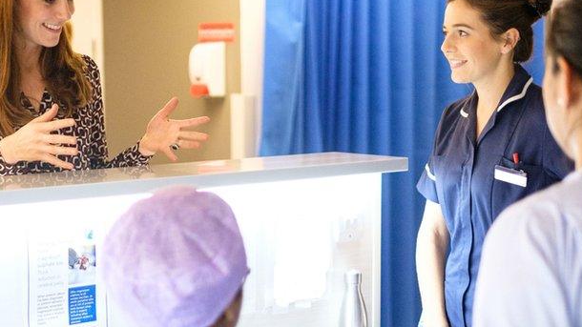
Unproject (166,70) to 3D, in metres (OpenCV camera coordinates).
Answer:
(-0.63, -0.47, 5.01)

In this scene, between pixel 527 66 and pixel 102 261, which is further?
pixel 527 66

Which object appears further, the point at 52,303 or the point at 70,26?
the point at 70,26

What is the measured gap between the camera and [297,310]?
8.18 feet

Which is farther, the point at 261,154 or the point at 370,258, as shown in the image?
the point at 261,154

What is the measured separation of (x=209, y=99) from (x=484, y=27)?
7.76 ft

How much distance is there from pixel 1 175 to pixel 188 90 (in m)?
2.63

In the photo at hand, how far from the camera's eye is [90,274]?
7.05ft

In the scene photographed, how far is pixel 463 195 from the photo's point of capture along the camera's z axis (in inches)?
95.2

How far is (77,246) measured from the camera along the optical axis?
212cm

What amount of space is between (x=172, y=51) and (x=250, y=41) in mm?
620

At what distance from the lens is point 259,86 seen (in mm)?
4540

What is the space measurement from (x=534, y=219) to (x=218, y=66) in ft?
11.5

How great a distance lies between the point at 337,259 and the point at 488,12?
0.73 meters

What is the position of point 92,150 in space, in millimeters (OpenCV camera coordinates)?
(-517, -35, 2592)

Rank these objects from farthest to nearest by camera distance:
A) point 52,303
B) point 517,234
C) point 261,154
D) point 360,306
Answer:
point 261,154 → point 360,306 → point 52,303 → point 517,234

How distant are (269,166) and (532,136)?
0.62 m

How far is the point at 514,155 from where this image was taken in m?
2.34

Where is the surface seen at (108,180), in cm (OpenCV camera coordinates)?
(-38, 4, 207)

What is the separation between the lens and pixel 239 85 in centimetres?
453

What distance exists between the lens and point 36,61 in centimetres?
253

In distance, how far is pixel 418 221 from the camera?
197 inches

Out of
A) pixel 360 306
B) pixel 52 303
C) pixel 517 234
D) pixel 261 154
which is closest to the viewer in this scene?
pixel 517 234
